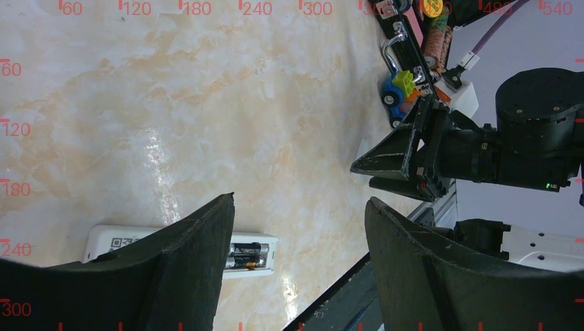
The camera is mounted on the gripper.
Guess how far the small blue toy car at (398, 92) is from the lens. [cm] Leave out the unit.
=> 46.0
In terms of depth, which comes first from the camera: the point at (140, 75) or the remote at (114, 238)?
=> remote at (114, 238)
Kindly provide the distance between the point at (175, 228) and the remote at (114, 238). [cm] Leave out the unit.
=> 10.4
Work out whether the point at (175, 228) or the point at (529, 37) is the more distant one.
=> point at (529, 37)
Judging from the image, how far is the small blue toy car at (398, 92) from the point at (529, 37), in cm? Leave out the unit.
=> 40.0
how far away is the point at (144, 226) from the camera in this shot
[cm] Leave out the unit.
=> 20.8
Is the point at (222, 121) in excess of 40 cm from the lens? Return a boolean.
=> False
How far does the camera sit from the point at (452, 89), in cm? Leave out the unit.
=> 36.9
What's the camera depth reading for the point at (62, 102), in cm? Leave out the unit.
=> 17.3
